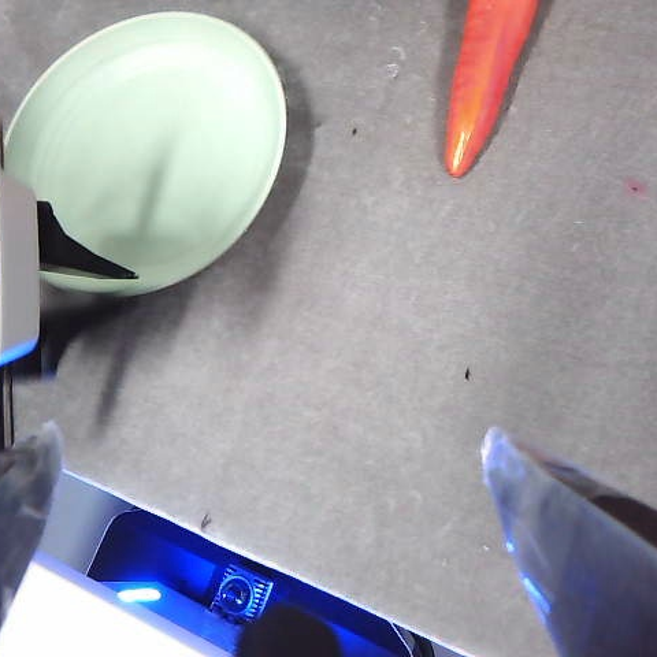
Is the carrot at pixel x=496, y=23 further left than the gripper is?
Answer:
No
How would you describe where the green plate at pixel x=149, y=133 is, relative to the fingers, on all three gripper axes?
Answer:
0.09 m left; 0.04 m up; 0.32 m forward
In the tool frame, what's the up-or-down component of the offset to the carrot from the tool axis?
Answer:
0.10 m up
Along the direction of approach, how far does the carrot lie ahead of the tips?
Answer:
0.26 m
